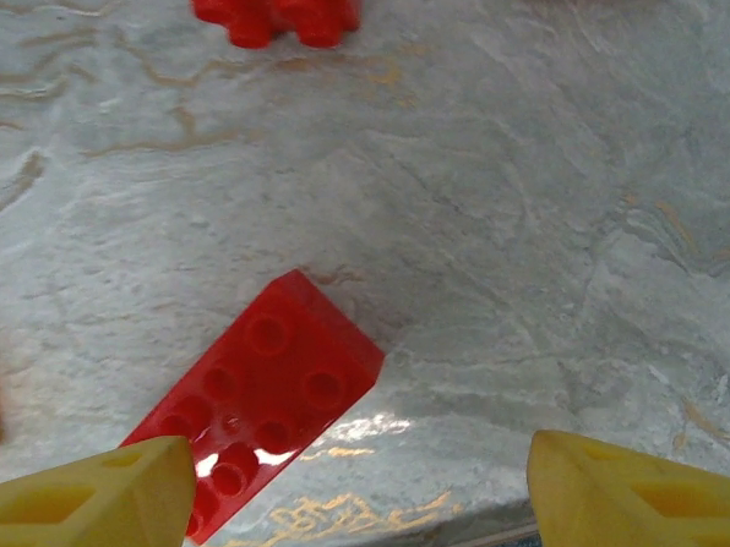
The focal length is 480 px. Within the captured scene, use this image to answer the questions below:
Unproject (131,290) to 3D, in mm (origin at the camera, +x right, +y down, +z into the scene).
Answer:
(-63, 5, 127)

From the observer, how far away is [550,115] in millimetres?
106

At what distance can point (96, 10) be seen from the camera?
0.117 metres

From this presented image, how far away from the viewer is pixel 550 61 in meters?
0.104

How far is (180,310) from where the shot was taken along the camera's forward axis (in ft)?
0.414

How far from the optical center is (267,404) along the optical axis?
105mm

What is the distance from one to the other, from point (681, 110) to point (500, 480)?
9.5 centimetres

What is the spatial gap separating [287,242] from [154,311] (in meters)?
0.042

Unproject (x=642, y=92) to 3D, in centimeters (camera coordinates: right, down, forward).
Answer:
(5.9, -3.9, 10.3)

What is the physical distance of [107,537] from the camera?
64mm

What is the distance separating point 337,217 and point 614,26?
7.2 centimetres

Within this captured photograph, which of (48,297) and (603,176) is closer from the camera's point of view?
(603,176)

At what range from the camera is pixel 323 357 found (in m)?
0.101

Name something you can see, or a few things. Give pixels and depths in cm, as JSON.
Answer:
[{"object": "table", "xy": [515, 228], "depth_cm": 11.1}, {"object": "red brick", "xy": [263, 405], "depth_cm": 10.5}]

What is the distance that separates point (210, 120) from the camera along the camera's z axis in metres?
0.117

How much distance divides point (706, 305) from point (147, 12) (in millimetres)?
148
